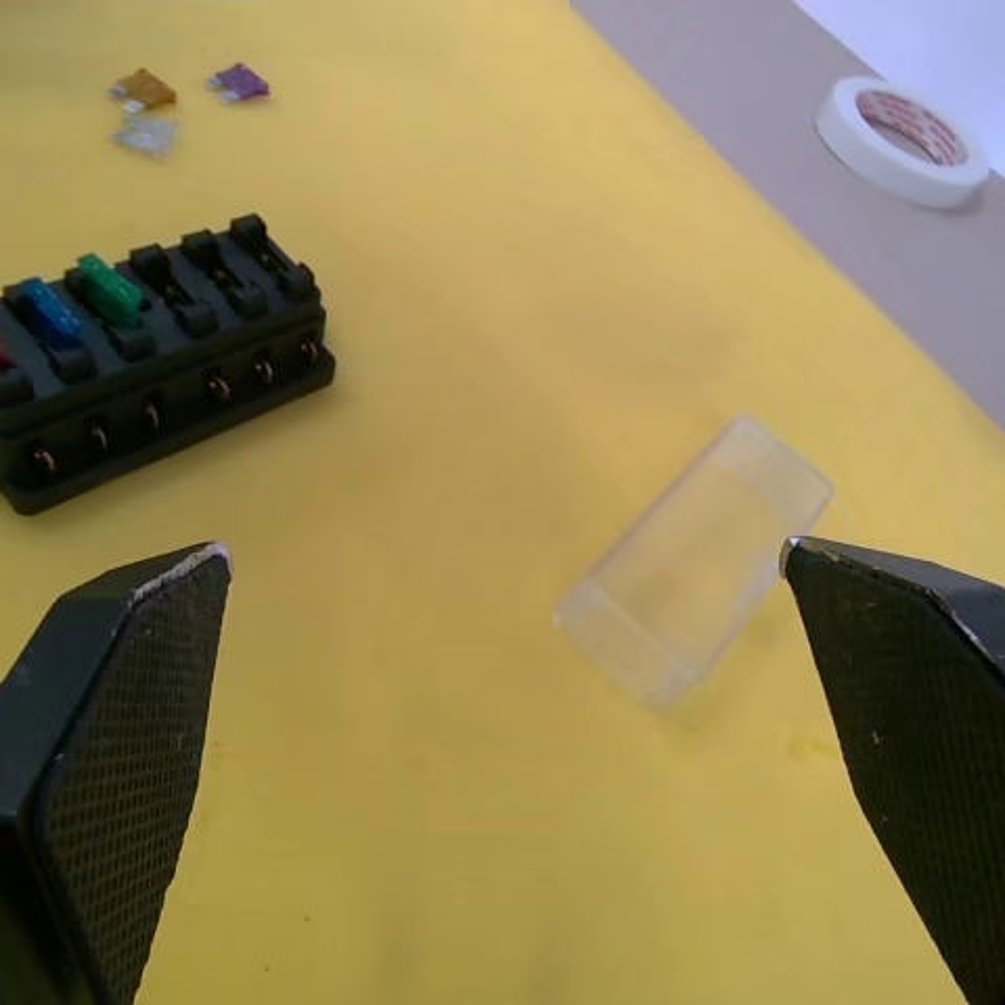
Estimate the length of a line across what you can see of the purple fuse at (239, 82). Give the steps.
Actual size ≈ 1.9 cm
Edges: (212, 87), (262, 78)
Apparent size = sqrt((262 - 212)^2 + (87 - 78)^2) = 51 px
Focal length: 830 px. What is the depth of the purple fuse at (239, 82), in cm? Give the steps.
Distance from the camera = focal length * actual size / apparent size = 830 * 1.9 / 51 = 30.9 cm
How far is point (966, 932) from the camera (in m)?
0.070
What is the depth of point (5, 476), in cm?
18.3
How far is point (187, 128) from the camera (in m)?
0.292
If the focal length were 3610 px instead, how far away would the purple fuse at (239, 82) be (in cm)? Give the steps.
Distance from the camera = focal length * actual size / apparent size = 3610 * 1.9 / 51 = 134.5 cm
